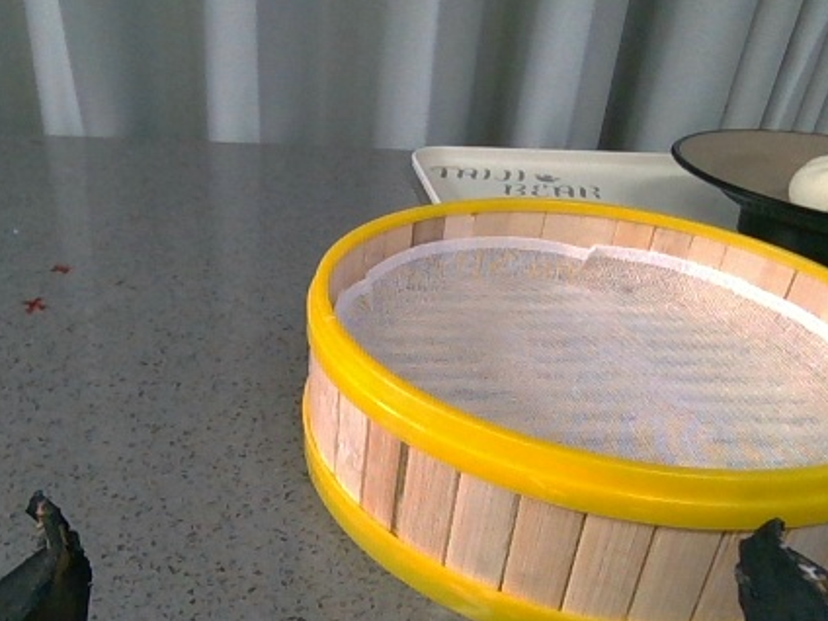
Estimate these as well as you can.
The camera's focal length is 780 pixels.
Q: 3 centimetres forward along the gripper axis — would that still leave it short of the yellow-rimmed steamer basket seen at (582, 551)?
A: Yes.
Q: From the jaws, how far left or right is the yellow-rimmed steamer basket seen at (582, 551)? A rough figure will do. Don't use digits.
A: Right by six centimetres.
